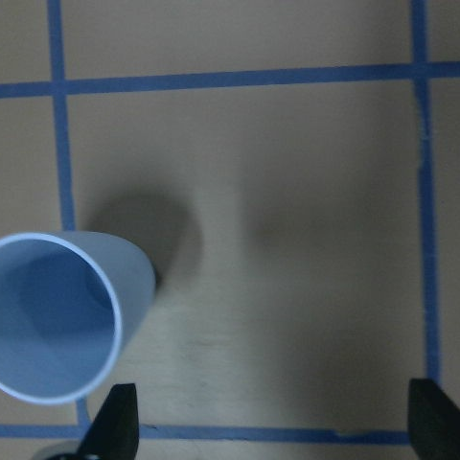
<question>Which way is the cup, left or right of the gripper jaws?
1. right 2. left</question>
<answer>2.</answer>
<question>In gripper-forward terms, how far away is the cup from the tips?
1. 0.124 metres 2. 0.080 metres</question>
<answer>2.</answer>
